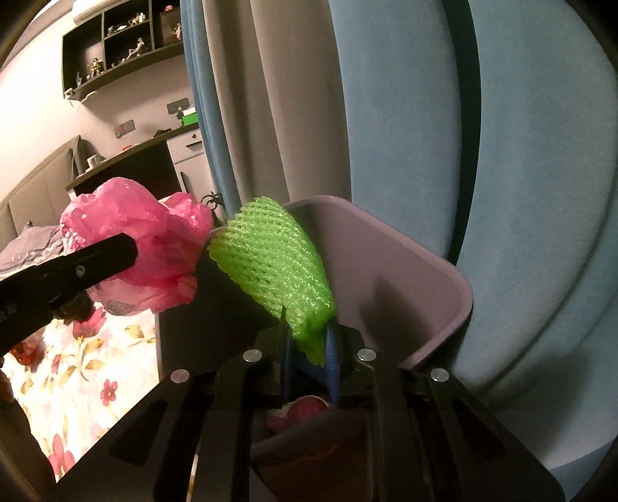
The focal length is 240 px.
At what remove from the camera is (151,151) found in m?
1.086

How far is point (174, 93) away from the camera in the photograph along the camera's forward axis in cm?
128.2

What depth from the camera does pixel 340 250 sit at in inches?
12.34

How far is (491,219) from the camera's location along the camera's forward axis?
0.392 feet

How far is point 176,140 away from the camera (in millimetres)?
1062

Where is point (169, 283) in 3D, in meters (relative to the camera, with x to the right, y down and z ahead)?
(-0.081, 0.018, 0.124)

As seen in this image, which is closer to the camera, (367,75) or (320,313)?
(320,313)

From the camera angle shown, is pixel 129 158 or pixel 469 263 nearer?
pixel 469 263

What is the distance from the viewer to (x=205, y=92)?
376mm

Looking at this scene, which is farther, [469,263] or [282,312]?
[469,263]

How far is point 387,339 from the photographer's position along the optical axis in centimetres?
28.1

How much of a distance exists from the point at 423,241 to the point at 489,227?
3.05 inches

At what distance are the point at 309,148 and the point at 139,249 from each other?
0.240 m

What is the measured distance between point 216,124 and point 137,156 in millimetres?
1126

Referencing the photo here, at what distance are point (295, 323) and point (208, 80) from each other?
19.49 inches

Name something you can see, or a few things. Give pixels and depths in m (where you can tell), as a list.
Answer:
- green foam net sleeve (276,263)
- bag (146,247): 0.109 m

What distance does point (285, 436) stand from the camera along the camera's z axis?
0.302 ft

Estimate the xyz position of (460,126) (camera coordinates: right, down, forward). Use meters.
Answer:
(0.107, -0.089, 0.126)
